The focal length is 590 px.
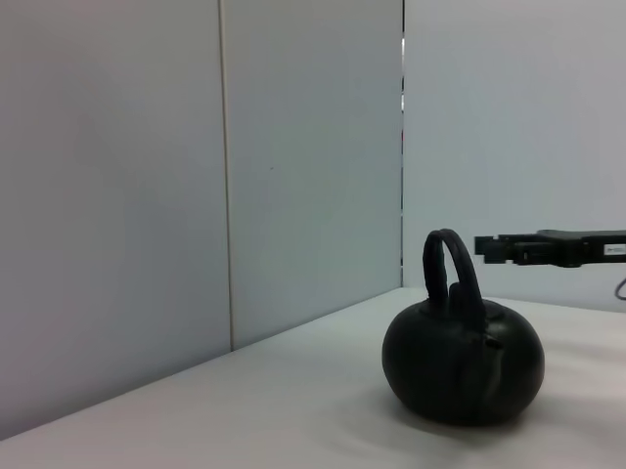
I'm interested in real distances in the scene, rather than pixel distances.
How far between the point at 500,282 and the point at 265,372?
467 mm

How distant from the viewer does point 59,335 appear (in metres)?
0.529

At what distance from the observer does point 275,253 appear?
750 millimetres

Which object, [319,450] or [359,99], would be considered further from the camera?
[359,99]

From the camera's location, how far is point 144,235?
59.0cm

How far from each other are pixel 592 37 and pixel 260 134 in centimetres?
46.9

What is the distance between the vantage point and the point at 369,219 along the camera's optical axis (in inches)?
36.28

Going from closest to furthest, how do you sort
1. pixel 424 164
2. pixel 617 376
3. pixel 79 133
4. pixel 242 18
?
1. pixel 79 133
2. pixel 617 376
3. pixel 242 18
4. pixel 424 164

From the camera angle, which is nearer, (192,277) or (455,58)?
(192,277)

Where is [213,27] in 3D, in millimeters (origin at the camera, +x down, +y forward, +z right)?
(-223, 640, -99)

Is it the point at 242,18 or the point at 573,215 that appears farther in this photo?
the point at 573,215

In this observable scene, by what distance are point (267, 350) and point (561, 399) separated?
318 mm

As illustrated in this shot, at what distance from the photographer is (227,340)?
2.276 ft

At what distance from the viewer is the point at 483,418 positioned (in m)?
0.458

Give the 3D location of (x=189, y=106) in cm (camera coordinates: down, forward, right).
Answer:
(-13.5, 62.1, -12.2)

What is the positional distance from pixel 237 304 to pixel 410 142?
1.459 feet

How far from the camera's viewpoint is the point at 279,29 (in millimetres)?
723

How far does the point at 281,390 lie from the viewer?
22.60 inches

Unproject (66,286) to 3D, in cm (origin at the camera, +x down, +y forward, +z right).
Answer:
(4.4, 53.0, -21.2)

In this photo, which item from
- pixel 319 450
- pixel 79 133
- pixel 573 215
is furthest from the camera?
pixel 573 215

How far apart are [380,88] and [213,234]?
0.404m

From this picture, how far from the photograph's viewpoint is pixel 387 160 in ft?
3.130
